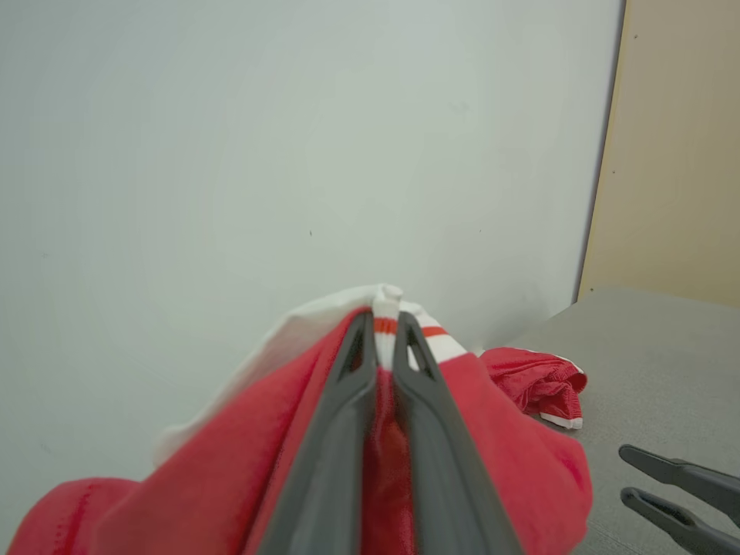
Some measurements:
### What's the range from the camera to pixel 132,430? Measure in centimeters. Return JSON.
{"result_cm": 52.0}

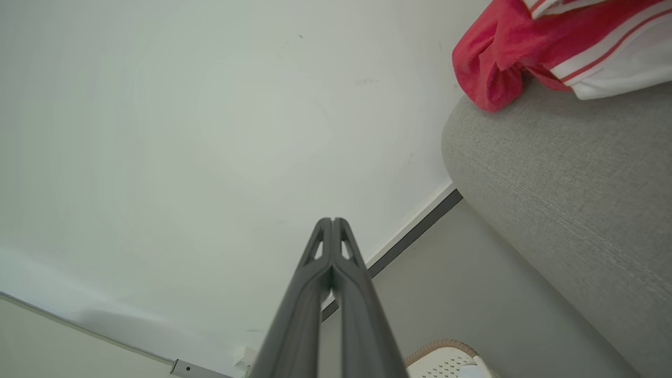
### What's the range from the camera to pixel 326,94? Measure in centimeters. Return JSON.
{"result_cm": 58.7}

